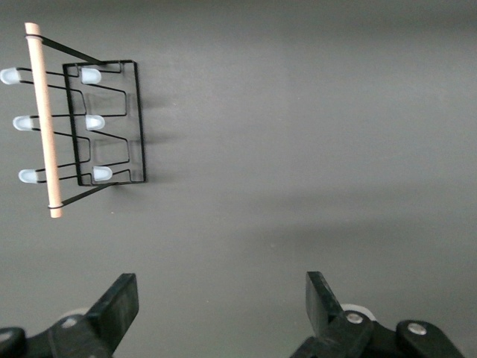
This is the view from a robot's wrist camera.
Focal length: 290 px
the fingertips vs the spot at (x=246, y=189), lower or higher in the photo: lower
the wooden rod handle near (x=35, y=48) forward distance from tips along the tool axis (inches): 8.3
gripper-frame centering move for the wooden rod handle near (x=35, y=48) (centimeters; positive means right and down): [-24.5, -21.0]
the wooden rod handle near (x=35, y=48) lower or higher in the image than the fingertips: higher
